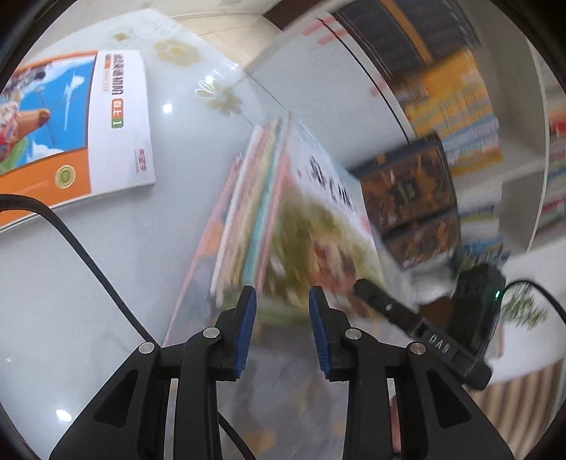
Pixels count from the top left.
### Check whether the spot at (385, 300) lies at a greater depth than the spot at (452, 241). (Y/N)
N

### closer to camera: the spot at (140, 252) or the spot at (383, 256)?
spot at (140, 252)

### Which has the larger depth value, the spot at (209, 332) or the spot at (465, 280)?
spot at (465, 280)

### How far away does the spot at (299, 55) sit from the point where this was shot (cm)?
26.7

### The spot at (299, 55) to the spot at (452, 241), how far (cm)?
62.0

